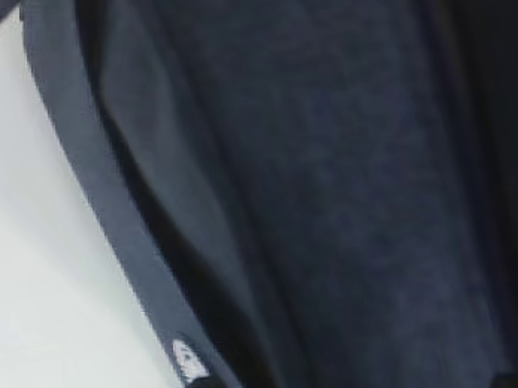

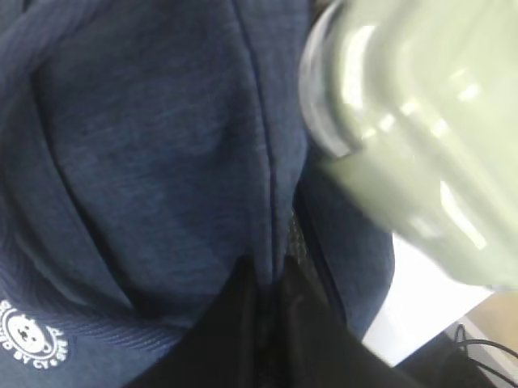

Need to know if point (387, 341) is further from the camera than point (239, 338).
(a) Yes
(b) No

a

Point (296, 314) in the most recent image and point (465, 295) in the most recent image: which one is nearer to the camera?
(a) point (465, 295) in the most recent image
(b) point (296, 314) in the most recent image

b

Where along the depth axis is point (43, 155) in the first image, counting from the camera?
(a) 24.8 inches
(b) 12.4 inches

b

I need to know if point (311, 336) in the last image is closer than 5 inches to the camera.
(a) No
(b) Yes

b

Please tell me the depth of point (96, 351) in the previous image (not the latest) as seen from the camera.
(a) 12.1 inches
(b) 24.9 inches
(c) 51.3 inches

a

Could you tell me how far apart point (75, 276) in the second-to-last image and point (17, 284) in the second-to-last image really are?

0.9 inches

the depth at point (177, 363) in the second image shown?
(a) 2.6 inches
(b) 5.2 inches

a

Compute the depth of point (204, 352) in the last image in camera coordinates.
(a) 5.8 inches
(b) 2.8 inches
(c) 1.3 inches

b

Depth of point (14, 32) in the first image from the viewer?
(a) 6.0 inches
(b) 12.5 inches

b

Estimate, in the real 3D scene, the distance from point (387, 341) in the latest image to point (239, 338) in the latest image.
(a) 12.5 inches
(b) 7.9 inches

a

